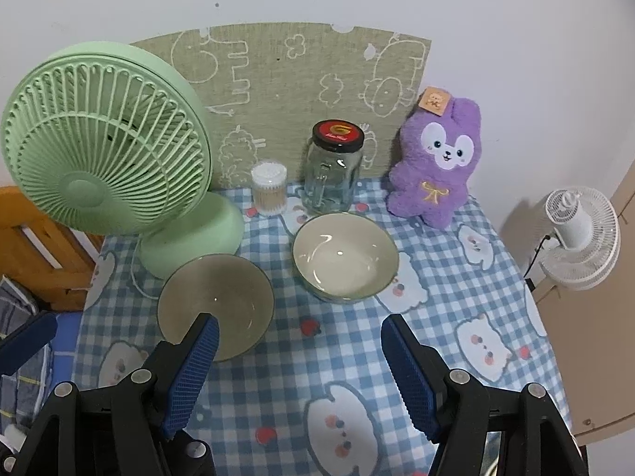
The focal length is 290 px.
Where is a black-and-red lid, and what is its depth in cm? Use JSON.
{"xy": [338, 134], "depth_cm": 36.4}
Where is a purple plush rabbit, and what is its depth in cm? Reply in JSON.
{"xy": [435, 165], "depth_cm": 38.7}
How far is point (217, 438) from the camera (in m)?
0.253
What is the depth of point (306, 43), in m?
0.317
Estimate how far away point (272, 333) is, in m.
0.338
